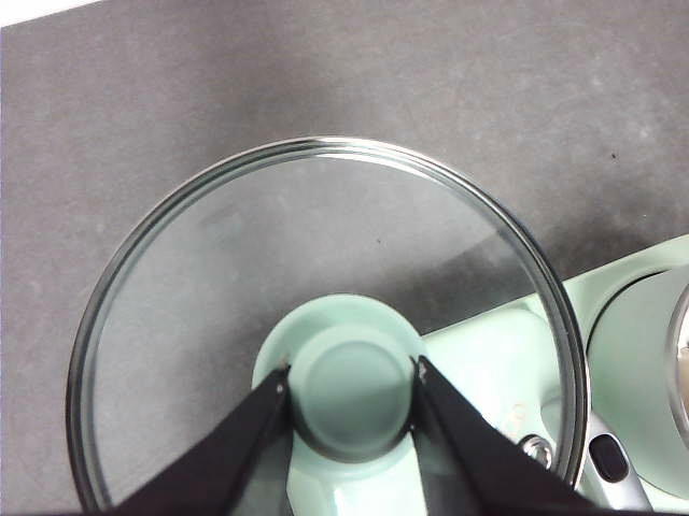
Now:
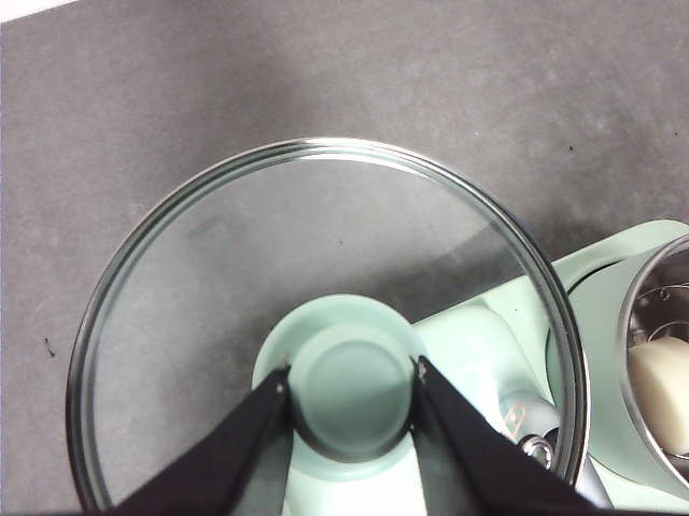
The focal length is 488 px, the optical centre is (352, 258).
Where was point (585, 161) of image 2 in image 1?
[627, 169]
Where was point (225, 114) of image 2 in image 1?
[269, 109]
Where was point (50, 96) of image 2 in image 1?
[99, 85]
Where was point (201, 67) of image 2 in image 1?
[248, 62]
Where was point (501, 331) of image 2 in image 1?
[543, 336]
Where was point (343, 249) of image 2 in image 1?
[381, 248]
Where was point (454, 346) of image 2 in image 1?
[495, 349]
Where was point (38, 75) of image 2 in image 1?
[88, 64]
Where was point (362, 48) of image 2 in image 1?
[406, 48]
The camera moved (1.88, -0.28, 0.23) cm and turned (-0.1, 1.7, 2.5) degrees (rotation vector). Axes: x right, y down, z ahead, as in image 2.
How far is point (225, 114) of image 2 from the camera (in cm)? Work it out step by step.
Match in image 1: (269, 109)
Lens distortion: small
With the camera's turn undone = (269, 109) rotated by (0.1, -1.7, -2.5) degrees = (247, 111)
Shift in x = 247 - 225 = 22 px
Pixels from centre = 247 - 352 = -105 px
Depth = (focal length * move right - pixels from centre * move ahead) / shift = (488 * 1.88 - (-105) * 0.23) / 22 = (917.44 - (-24.15)) / 22 = 941.59 / 22 = 42.8 cm
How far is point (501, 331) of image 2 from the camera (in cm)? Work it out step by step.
Match in image 1: (543, 336)
Lens distortion: small
With the camera's turn undone = (543, 336) rotated by (0.1, -1.7, -2.5) degrees = (530, 326)
Shift in x = 530 - 501 = 29 px
Pixels from centre = 530 - 352 = 178 px
Depth = (focal length * move right - pixels from centre * move ahead) / shift = (488 * 1.88 - 178 * 0.23) / 29 = (917.44 - 40.94) / 29 = 876.5 / 29 = 30.2 cm
